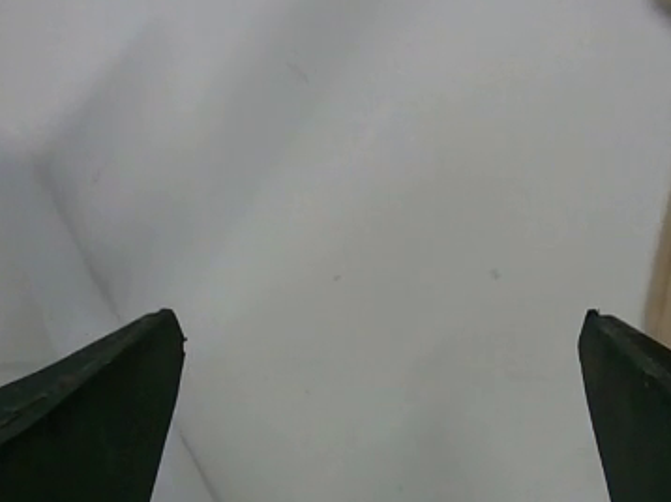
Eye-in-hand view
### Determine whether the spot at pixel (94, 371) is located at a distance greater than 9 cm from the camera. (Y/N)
Y

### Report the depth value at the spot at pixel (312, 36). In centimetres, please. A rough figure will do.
The spot at pixel (312, 36) sits about 33 cm away.

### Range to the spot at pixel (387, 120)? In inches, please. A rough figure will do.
It's about 12 in away.

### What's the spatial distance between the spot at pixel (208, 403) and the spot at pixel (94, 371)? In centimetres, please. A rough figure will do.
Around 24 cm, point to point.

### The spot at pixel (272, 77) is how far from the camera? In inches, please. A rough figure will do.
Maybe 13 in.

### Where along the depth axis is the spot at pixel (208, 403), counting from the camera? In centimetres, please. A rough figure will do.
Close to 35 cm.

